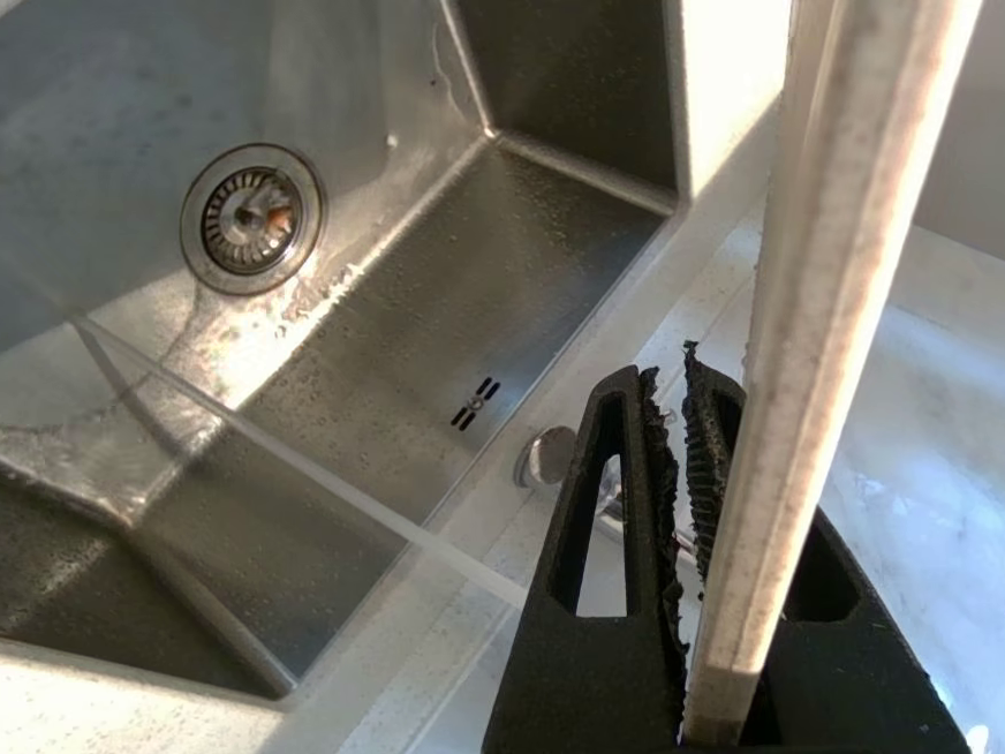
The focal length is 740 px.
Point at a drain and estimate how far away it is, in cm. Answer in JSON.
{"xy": [252, 205], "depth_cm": 54.3}
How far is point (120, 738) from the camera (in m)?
0.366
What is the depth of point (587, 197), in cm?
67.6
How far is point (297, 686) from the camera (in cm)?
50.8
